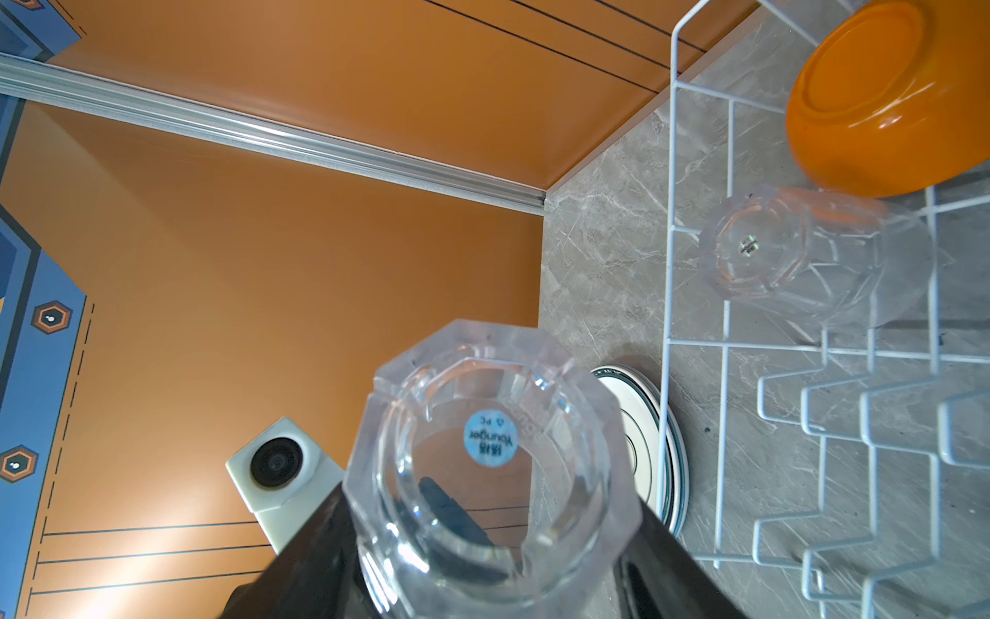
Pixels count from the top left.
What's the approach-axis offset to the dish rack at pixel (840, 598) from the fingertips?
Approx. 4.7 cm.
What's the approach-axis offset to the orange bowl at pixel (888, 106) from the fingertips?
Approx. 14.8 cm.
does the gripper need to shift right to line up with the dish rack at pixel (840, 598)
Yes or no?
Yes.
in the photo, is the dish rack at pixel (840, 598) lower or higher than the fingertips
The dish rack at pixel (840, 598) is lower in the photo.
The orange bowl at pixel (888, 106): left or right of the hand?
Easy: right.
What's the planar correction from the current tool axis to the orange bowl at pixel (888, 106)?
Move 22.3 cm right and 9.1 cm up.
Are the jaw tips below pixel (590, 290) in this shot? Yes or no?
Yes.
